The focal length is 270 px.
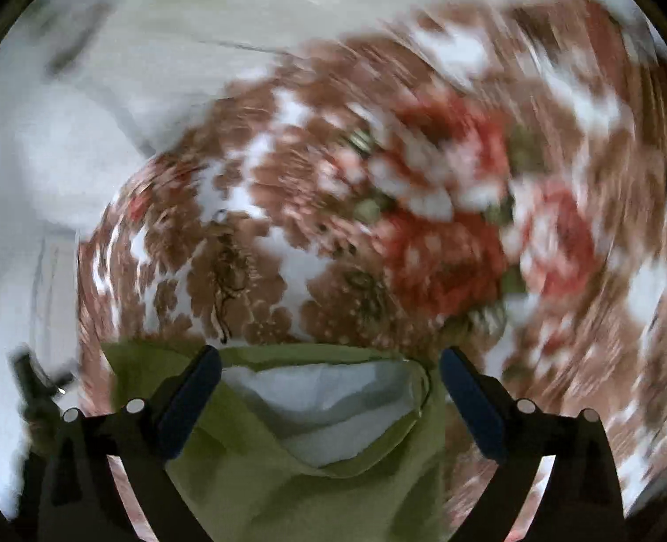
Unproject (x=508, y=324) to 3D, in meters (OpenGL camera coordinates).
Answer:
(0.174, -0.052, -0.225)

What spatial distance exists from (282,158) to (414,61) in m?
0.235

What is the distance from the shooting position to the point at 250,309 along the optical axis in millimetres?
358

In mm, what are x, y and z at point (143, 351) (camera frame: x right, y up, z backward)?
(-337, -141, -377)

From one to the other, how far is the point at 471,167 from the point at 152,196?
616 millimetres

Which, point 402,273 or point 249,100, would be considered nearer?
point 402,273

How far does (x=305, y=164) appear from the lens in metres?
0.349

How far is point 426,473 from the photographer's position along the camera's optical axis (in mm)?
195

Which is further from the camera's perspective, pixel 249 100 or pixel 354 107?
pixel 249 100

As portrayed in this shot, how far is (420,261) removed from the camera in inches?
10.95

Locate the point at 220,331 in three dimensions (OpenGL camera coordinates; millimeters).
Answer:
(-169, -90, -375)

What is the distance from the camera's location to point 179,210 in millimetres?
471

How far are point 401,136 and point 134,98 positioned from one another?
514 mm

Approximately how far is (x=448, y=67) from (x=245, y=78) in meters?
0.324

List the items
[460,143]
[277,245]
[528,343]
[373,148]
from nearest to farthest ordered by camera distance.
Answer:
1. [528,343]
2. [460,143]
3. [373,148]
4. [277,245]

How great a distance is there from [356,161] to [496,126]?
18.3 cm

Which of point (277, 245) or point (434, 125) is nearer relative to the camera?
point (434, 125)

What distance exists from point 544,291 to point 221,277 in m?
0.432

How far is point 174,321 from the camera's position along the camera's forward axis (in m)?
0.430

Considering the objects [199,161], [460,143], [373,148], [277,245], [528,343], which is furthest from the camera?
[199,161]

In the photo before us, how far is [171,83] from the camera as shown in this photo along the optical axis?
348 millimetres

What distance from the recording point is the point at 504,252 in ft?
0.776

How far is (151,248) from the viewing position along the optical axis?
49.5 cm
